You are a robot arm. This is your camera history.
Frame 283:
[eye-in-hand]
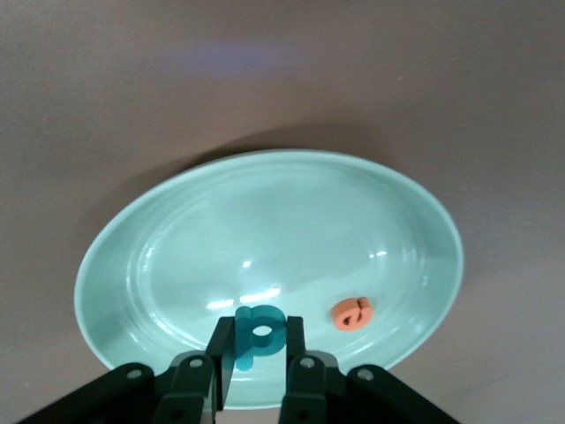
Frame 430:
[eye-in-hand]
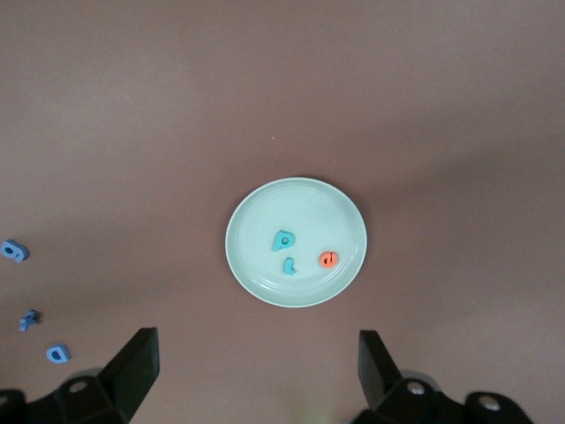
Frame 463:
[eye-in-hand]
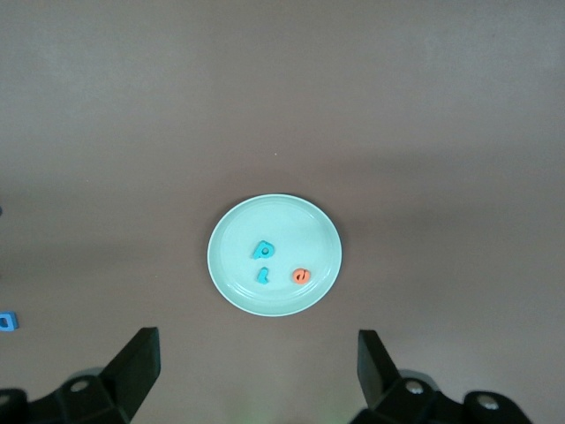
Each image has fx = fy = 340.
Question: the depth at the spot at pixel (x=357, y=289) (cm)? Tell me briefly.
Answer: 55.7 cm, roughly.

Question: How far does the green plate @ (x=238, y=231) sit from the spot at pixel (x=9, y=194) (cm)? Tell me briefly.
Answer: About 32.4 cm apart.

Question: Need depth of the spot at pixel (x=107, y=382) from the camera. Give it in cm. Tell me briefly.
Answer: Roughly 11.3 cm.

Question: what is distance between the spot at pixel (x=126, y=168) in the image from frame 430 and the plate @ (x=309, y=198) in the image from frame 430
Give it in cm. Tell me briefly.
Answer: Looks like 25.4 cm.

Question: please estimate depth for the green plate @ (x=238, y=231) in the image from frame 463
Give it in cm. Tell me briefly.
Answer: Maybe 50.7 cm.

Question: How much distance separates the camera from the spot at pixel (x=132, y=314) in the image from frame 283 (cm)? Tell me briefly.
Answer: About 18.7 cm.

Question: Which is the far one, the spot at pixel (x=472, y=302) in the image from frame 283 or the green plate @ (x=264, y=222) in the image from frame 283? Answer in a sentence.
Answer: That would be the spot at pixel (x=472, y=302) in the image from frame 283.

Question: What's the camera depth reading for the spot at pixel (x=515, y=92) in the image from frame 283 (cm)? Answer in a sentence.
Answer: It's 15.0 cm away.

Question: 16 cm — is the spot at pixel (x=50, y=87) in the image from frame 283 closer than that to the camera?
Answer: Yes.

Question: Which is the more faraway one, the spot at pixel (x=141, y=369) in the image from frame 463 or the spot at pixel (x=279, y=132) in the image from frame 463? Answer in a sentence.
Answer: I think the spot at pixel (x=279, y=132) in the image from frame 463.

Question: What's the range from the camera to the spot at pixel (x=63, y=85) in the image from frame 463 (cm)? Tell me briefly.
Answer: Depth: 43.6 cm.

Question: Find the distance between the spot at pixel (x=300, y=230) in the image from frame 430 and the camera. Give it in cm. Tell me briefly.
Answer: Depth: 49.3 cm.

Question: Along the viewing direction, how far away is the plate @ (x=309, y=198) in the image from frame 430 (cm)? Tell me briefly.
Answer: Estimated at 47.7 cm.

